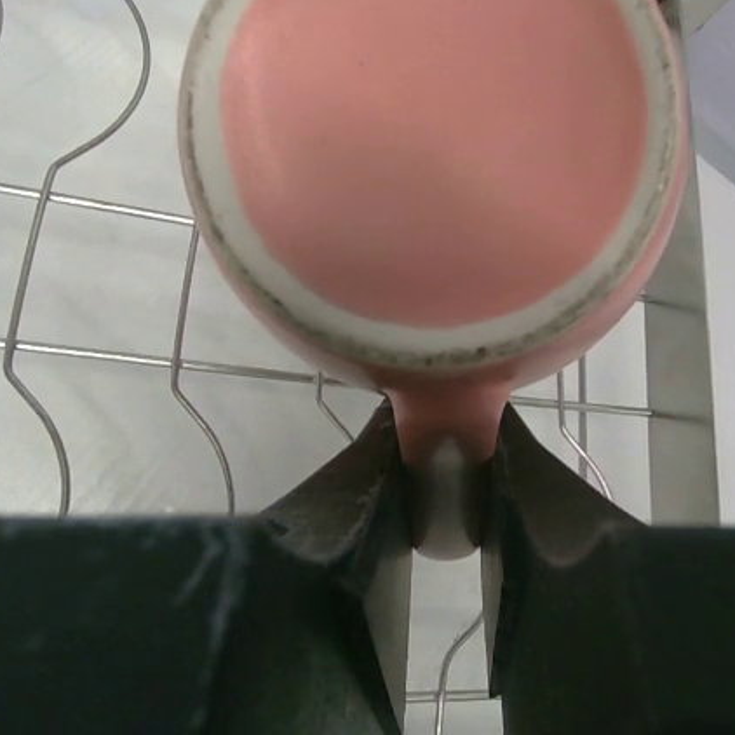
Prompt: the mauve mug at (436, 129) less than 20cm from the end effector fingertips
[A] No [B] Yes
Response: [B] Yes

